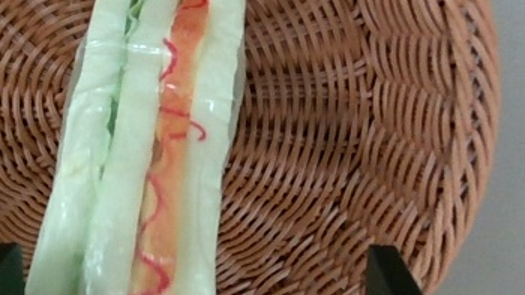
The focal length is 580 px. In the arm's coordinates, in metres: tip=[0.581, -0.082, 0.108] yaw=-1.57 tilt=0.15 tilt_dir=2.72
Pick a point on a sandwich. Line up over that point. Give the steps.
Sandwich: pixel (150, 165)
Going straight down, the gripper lands at: (199, 253)
Gap right in the picture ≈ -0.014 m
Gap up in the picture ≈ 0.023 m
Picture right, in the arm's axes = (cos(yaw), sin(yaw)) = (cos(-1.57), sin(-1.57)) = (0.001, -1.000)
Picture up, in the arm's axes = (-sin(yaw), cos(yaw)) = (1.000, 0.001)
Move = gap right × picture right + gap up × picture up = -0.014 × (0.001, -1.000) + 0.023 × (1.000, 0.001) = (0.023, 0.014) m
New position = tip + move = (0.581, -0.082) + (0.023, 0.014) = (0.604, -0.068) m
Distance to move = √(0.023² + 0.014²) = 0.027 m
Already lined up (within 0.02 m)? 0.027 ≥ 0.02, so no
